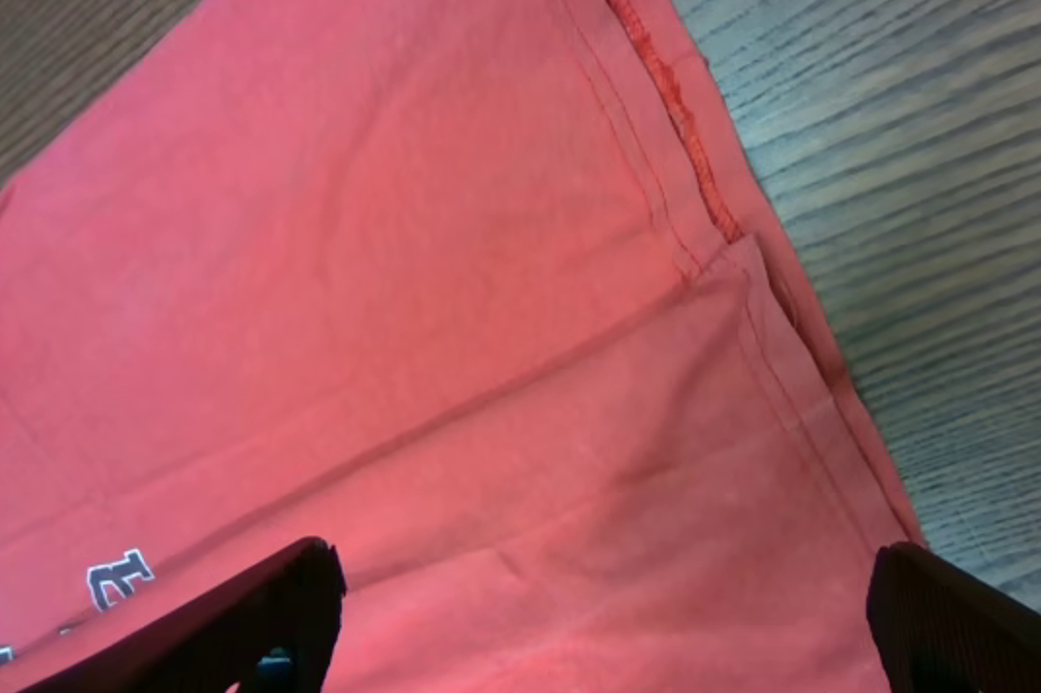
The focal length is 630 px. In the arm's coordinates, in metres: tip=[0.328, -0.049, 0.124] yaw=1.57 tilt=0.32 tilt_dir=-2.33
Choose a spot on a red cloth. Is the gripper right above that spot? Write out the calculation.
Red cloth: at (397, 270)
Where the gripper would land: (696, 366)
Gap right in the image ≈ -0.118 m
Gap up in the image ≈ 0.030 m
Image right, in the arm's axes = (cos(yaw), sin(yaw)) = (cos(1.57), sin(1.57)) = (0.001, 1.000)
Image up, in the arm's axes = (-sin(yaw), cos(yaw)) = (-1.000, 0.001)
Move = gap right · image right + gap up · image up = -0.118 · (0.001, 1.000) + 0.030 · (-1.000, 0.001) = (-0.030, -0.118) m
New position = tip + move = (0.328, -0.049) + (-0.030, -0.118) = (0.298, -0.167) m
Distance to move = √((-0.030)² + (-0.118)²) = 0.122 m
Lined up (within 0.02 m)? 0.122 ≥ 0.02, so no
